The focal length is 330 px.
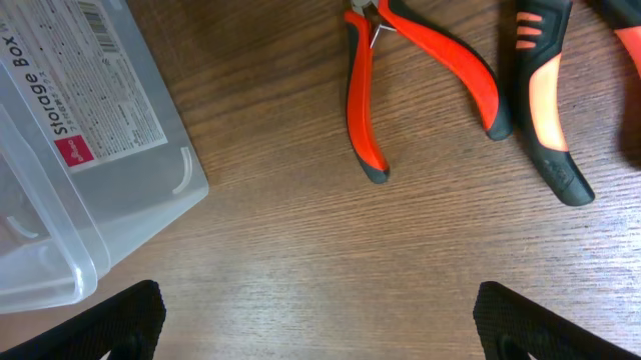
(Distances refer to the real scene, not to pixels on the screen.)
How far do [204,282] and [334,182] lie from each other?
151mm

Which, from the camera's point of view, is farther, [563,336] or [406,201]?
[406,201]

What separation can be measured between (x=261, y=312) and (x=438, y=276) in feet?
0.458

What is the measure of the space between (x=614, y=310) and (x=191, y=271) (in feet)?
0.893

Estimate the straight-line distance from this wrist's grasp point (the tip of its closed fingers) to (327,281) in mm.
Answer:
128

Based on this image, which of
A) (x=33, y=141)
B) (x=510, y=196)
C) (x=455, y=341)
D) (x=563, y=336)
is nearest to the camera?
(x=563, y=336)

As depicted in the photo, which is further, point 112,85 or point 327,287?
point 327,287

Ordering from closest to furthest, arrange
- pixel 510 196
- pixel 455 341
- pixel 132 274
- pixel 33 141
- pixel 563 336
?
pixel 563 336 < pixel 33 141 < pixel 510 196 < pixel 455 341 < pixel 132 274

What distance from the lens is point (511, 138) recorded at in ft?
0.490

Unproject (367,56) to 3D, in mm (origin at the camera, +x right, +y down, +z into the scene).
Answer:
(23, -56, 150)

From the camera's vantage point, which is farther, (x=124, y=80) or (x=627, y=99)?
(x=124, y=80)

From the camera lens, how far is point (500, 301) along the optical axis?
83 mm

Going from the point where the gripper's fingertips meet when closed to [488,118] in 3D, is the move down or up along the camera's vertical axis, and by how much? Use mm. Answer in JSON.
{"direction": "up", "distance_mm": 61}

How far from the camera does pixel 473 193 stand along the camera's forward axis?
164mm

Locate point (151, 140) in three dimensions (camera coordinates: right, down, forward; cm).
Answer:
(-9.3, -2.2, 18.1)

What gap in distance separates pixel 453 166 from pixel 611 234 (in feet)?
0.249

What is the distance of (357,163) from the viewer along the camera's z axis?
0.181 metres

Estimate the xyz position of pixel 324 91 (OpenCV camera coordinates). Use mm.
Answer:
(3, -47, 173)

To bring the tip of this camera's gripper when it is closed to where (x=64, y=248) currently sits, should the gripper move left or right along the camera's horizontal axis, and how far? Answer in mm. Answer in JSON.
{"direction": "left", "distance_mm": 100}

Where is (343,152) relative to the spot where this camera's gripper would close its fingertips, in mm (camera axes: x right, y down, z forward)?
(14, -50, 87)

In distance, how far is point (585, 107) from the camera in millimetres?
135

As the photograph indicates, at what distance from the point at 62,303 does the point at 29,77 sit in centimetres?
9.8

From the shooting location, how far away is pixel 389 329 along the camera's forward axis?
8.42 inches

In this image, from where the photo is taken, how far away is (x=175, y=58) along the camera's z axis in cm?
19.9

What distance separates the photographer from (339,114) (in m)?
0.175

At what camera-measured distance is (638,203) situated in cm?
14.0

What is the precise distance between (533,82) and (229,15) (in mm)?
151
